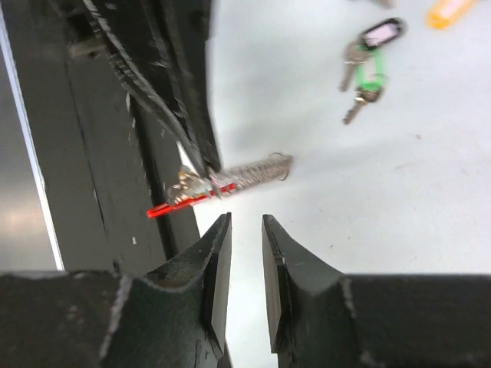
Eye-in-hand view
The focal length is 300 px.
Viewed upside down, would the green tag at (x=370, y=70) look higher in the photo than the yellow key tag at (x=446, y=13)?
yes

Sweeping your gaze down the frame from its upper edge, which would you notice first, the green tag at (x=370, y=70) or the yellow key tag at (x=446, y=13)?
the yellow key tag

To carry the green tag at (x=370, y=70) over to the yellow key tag at (x=446, y=13), should the arm head toward the right side of the frame?
yes

Turned upside down by a half turn, would the image show the black tag at (x=391, y=28) in its right half?
no

Does a rightward nudge carry the yellow key tag at (x=446, y=13) away from the centre or toward the centre of the image?
away from the centre

